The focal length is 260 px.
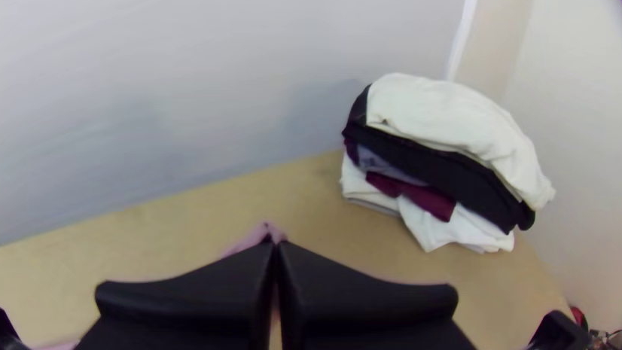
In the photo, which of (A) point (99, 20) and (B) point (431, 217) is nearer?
(A) point (99, 20)

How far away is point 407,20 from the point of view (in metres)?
0.48

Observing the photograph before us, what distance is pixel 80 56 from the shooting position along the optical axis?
20.6 cm

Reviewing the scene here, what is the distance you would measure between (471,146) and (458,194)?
0.07 metres

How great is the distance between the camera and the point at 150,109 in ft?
1.06

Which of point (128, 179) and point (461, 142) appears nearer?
point (461, 142)

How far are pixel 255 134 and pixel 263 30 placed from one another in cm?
19.4

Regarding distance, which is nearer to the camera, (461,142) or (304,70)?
(461,142)

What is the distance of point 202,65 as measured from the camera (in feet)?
1.08

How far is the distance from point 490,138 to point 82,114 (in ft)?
1.80

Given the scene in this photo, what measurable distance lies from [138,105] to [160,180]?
6.02 inches

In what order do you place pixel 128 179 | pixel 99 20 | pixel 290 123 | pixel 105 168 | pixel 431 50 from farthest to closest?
pixel 431 50 → pixel 290 123 → pixel 128 179 → pixel 105 168 → pixel 99 20

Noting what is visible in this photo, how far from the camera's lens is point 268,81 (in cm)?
41.2

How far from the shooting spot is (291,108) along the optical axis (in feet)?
1.57

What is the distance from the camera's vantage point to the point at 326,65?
1.496ft

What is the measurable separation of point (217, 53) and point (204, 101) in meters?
0.08

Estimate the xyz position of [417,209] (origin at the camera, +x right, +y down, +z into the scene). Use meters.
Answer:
(0.152, 0.048, 0.345)

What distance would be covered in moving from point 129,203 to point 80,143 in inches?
6.21

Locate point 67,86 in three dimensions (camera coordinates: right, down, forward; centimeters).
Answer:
(-31.7, -12.4, 21.5)

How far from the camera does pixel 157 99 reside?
0.32 m

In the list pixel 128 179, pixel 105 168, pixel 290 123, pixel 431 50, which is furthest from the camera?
pixel 431 50

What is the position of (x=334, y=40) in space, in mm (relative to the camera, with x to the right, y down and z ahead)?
(49, -243, 425)

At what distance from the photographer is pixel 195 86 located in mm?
345
